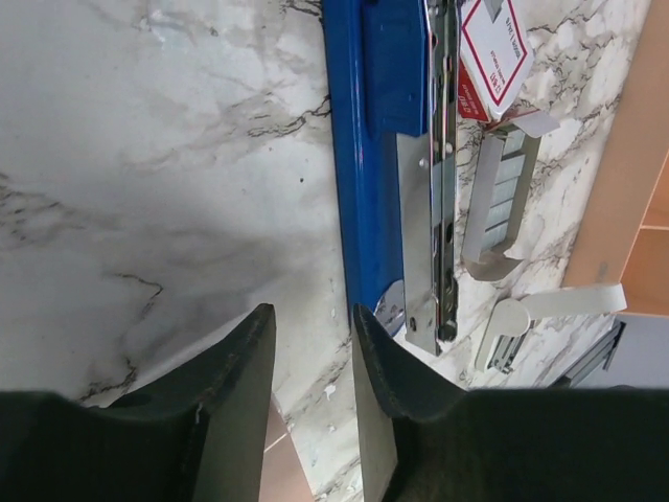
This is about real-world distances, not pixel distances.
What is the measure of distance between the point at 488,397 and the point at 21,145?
0.338ft

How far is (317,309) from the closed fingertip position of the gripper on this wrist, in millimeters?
32

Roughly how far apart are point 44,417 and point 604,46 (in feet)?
1.130

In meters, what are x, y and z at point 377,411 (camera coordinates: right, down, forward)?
(0.007, 0.025, 0.070)

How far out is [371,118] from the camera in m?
0.142

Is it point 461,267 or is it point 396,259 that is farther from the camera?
point 461,267

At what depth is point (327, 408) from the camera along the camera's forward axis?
0.700ft

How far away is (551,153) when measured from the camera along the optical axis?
28.6cm

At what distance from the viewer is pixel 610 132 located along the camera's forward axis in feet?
1.146

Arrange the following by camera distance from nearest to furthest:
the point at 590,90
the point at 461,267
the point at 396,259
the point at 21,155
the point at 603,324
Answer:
the point at 21,155 < the point at 396,259 < the point at 461,267 < the point at 590,90 < the point at 603,324

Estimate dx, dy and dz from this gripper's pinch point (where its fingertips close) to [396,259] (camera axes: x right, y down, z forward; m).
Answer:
(0.031, -0.017, 0.023)

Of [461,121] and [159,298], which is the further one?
[461,121]

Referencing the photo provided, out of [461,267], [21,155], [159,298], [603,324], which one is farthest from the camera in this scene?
[603,324]

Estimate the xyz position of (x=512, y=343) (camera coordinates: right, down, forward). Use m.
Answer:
(0.125, 0.065, 0.314)

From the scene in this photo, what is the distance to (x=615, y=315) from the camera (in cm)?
67.4

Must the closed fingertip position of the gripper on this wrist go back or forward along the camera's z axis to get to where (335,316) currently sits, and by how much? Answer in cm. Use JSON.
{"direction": "forward", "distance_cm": 4.2}

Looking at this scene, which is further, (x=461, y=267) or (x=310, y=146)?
(x=461, y=267)

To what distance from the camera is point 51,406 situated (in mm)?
34

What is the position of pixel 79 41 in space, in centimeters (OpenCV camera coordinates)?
(-5.3, -4.4, 9.4)

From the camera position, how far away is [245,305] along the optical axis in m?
0.154

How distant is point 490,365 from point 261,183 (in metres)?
0.255

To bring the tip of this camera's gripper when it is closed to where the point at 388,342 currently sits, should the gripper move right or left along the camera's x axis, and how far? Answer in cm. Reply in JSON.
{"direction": "right", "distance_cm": 2.0}

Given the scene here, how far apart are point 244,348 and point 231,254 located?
1.87 inches

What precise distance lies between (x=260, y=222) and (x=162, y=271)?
34 mm

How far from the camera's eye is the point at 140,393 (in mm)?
76

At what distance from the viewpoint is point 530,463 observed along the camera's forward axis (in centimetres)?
3.1

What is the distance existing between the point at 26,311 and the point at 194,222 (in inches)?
1.81
